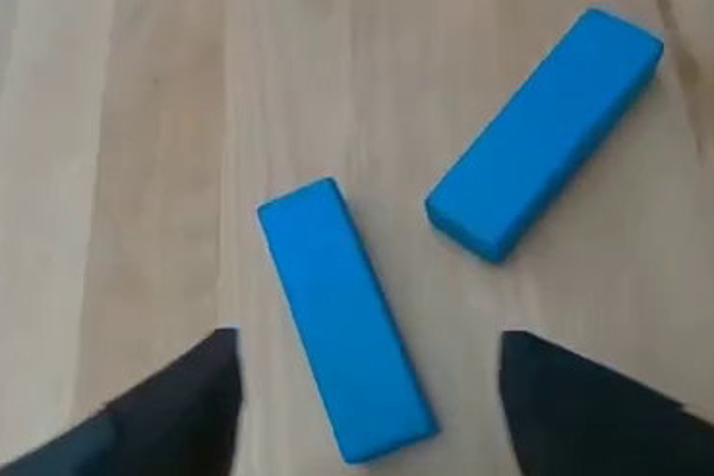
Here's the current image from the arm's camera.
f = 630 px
### Do you know how wide the blue block at (511, 173) is (millimeters)? Leave out the unit.
26

### The blue block at (511, 173): how long (millimeters)? Leave out the unit.
78

### Guess how far the blue block at (511, 173) is from the lens. (in millimeters) Leave out the unit.
168

